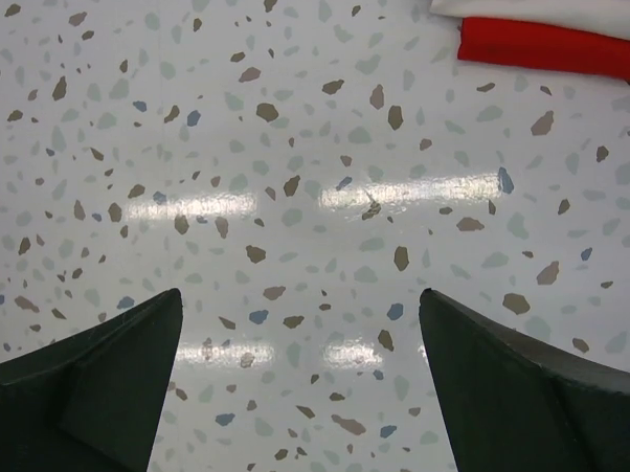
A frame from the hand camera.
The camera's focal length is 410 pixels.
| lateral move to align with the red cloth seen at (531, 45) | right 17.1 centimetres |
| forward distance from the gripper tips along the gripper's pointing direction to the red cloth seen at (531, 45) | 23.1 centimetres |
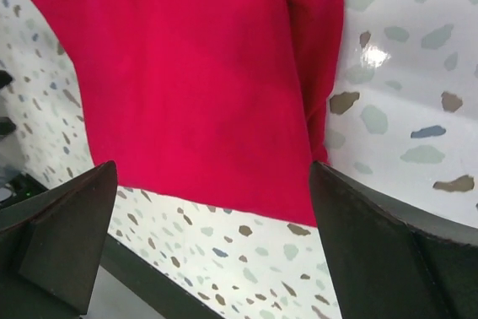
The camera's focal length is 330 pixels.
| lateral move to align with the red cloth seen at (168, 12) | left 2.7 centimetres |
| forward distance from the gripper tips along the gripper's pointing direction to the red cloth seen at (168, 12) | 10.1 centimetres |
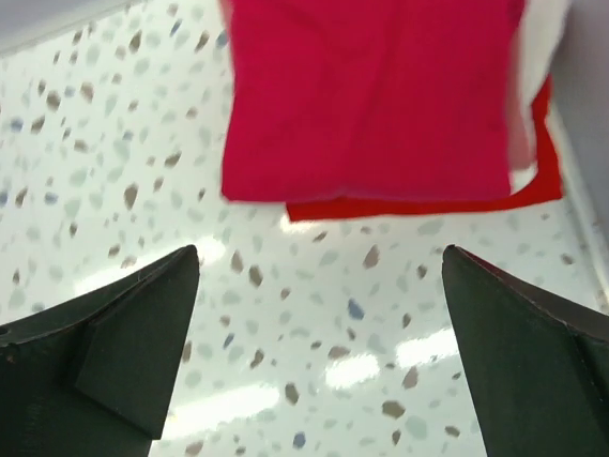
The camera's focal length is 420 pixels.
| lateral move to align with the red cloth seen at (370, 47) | right 3.7 centimetres |
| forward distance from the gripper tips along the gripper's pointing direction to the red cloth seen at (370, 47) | 21.4 centimetres |
